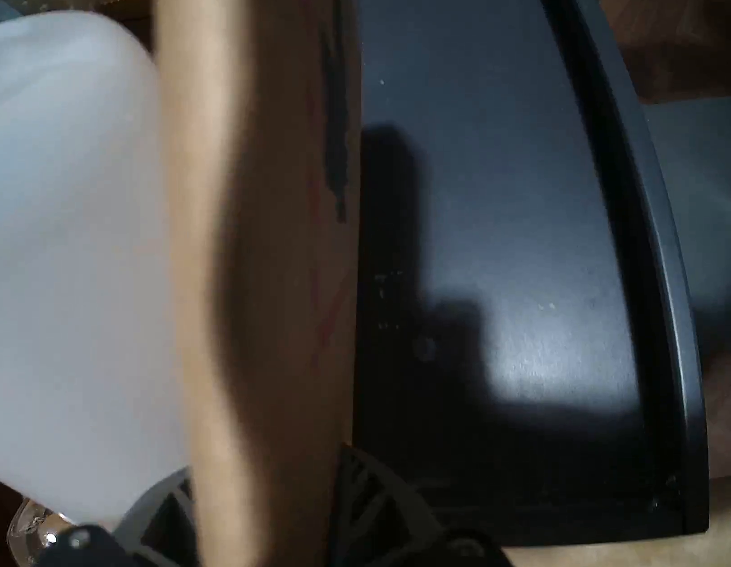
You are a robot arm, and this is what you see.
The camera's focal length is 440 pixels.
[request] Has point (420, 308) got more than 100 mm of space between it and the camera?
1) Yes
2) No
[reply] 1
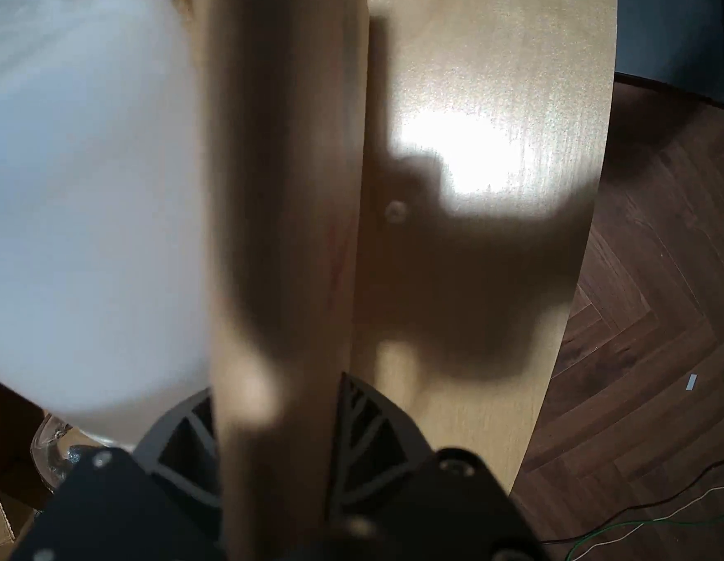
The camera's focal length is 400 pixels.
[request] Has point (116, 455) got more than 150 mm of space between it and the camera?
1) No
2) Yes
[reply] 1
